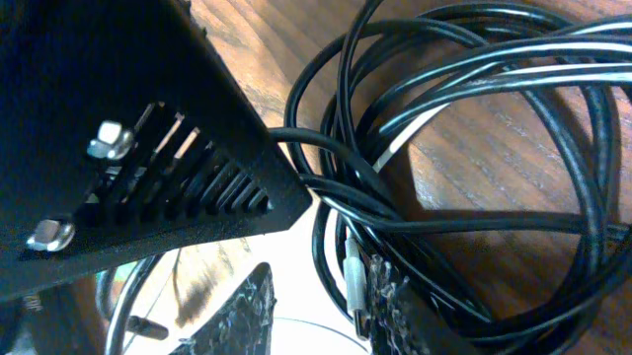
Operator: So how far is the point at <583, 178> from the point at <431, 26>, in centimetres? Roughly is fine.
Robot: A string stretched from the point at <583, 178> to the point at <431, 26> would measure 6 cm.
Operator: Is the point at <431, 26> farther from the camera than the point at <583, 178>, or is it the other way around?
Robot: From the camera's viewpoint, the farther of the point at <431, 26> and the point at <583, 178> is the point at <431, 26>.
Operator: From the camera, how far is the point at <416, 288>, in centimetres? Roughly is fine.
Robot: Looking through the camera, the point at <416, 288> is about 10 cm away.
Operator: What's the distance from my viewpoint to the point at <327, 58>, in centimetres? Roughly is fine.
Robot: The distance between the camera and the point at <327, 58> comes out to 12 cm.
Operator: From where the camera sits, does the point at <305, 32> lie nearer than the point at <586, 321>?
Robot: no
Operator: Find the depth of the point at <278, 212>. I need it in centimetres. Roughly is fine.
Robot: The depth of the point at <278, 212> is 9 cm.
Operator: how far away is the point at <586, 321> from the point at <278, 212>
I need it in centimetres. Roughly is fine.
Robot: Going straight from the point at <278, 212> to the point at <586, 321> covers 9 cm.
